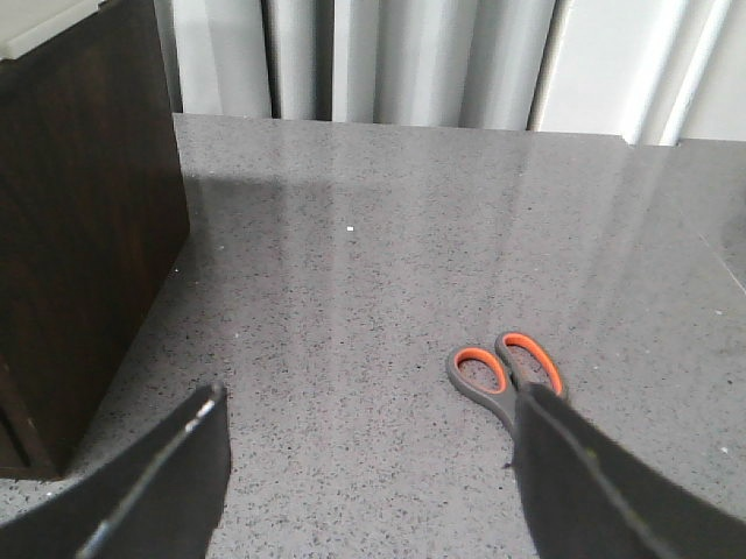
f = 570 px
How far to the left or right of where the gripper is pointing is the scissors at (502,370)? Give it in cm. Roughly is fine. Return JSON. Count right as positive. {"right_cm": 9}
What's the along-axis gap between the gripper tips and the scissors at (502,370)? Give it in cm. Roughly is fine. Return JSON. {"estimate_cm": 24}
